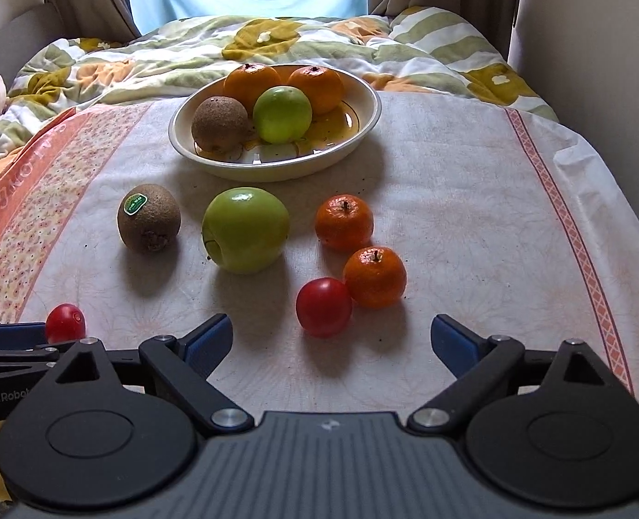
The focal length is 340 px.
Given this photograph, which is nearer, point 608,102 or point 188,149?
point 188,149

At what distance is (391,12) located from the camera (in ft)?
3.415

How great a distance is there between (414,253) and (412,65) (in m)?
0.721

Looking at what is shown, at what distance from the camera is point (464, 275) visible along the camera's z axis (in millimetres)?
217

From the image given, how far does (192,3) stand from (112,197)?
1.519m

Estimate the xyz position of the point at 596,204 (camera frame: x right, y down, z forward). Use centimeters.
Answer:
(24.2, -4.4, 22.5)

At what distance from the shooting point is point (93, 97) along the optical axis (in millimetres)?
830

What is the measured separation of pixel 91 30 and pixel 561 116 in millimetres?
2022

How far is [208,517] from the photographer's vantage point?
3.3 centimetres

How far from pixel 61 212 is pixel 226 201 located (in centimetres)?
21.8

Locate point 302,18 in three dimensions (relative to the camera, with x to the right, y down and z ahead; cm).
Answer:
(-7.2, -94.3, 110.4)

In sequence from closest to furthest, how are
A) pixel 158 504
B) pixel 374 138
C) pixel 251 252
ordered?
pixel 158 504 < pixel 251 252 < pixel 374 138

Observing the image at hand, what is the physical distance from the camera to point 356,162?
0.290 metres

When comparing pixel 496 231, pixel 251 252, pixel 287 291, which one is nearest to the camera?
pixel 251 252

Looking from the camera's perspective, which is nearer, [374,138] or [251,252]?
[251,252]

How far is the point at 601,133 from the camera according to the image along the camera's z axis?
2.128ft

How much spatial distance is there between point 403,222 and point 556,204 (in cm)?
15.3

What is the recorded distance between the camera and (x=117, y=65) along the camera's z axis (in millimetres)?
888

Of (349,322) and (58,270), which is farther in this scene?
(58,270)

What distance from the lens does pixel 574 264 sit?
215 millimetres

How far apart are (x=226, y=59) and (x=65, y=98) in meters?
0.582

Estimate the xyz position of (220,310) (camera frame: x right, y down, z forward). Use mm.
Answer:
(-62, 32, 209)

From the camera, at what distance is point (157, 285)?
0.724 feet
